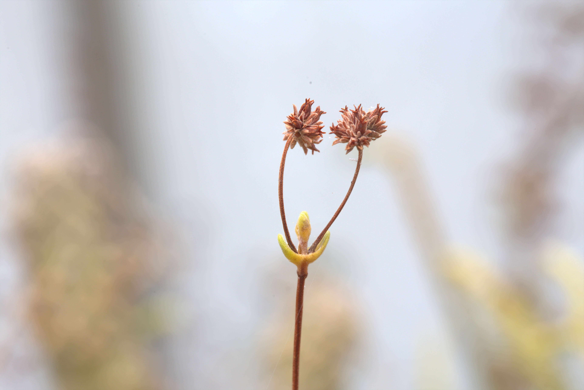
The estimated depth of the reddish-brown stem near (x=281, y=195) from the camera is ten centimetres.
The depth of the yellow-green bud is ten centimetres.
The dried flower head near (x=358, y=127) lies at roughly ten centimetres from the camera.
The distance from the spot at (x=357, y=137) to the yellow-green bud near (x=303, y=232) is two centimetres.
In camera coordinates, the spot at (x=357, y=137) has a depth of ten centimetres.
